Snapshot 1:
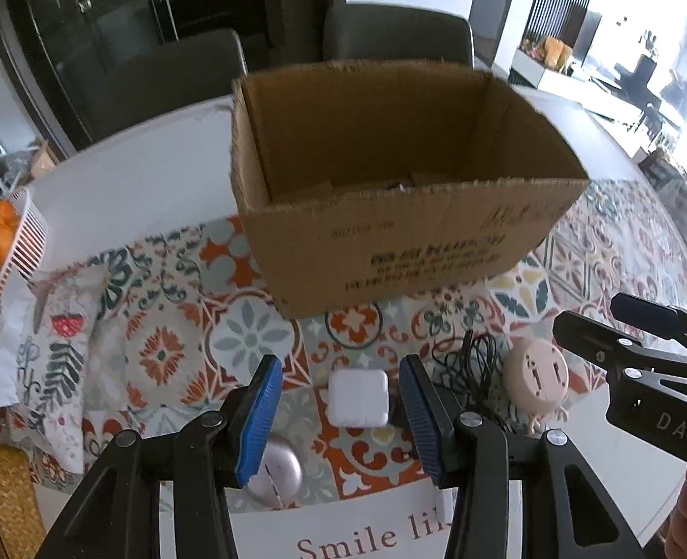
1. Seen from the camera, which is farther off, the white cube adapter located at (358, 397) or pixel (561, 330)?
The white cube adapter located at (358, 397).
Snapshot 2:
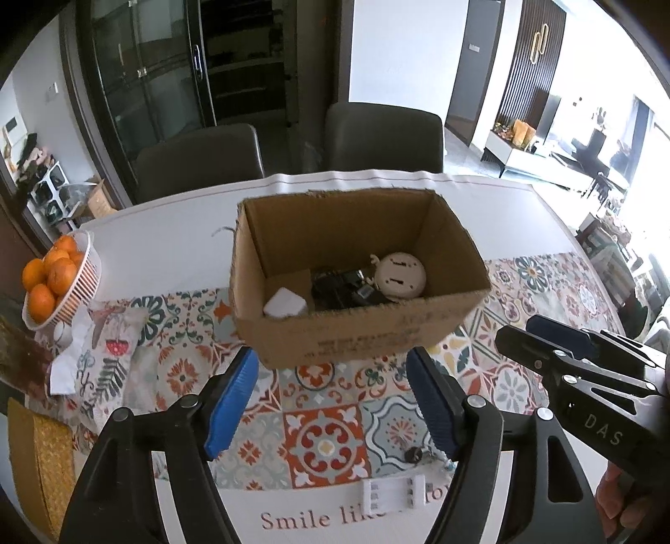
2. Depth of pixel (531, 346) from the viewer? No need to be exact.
~10 centimetres.
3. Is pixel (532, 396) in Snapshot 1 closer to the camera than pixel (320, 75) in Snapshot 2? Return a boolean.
True
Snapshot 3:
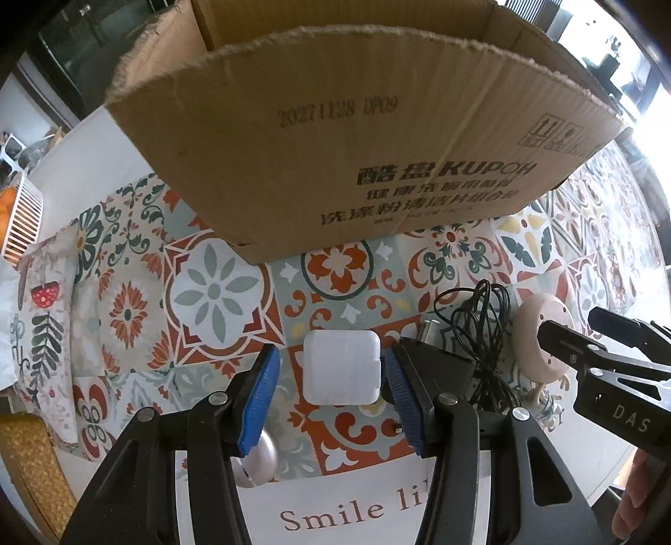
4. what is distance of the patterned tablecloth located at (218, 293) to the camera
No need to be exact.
~17 centimetres.
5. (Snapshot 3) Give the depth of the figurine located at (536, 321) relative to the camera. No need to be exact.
~14 centimetres.
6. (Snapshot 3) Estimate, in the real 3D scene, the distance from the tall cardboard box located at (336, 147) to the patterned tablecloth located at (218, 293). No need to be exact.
~14 centimetres.
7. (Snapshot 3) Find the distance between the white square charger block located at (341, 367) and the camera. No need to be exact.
~14 centimetres.
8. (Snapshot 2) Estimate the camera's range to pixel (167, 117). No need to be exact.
~100 centimetres.
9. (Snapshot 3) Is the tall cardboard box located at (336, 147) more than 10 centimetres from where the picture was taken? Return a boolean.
False
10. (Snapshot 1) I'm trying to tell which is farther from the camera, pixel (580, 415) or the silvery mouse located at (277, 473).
Pixel (580, 415).
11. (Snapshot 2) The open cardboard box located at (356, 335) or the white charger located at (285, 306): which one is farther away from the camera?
The white charger.
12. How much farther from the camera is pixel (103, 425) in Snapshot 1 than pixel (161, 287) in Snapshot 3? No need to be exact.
3 centimetres.
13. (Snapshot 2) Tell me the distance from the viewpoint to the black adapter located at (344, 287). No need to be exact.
~34 centimetres.
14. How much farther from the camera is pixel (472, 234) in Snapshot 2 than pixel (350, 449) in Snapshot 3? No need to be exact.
31 centimetres.
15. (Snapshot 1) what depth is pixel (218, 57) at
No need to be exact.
~41 centimetres.
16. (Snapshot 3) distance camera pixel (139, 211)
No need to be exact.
~19 centimetres.
